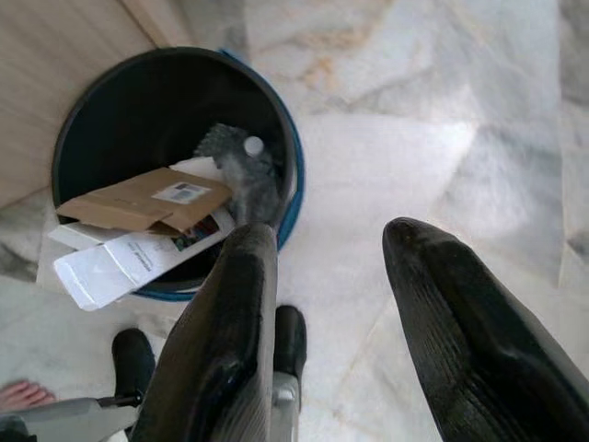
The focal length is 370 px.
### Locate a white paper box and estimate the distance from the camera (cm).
130,262, 41.6 centimeters

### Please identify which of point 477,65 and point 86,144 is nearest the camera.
Point 86,144.

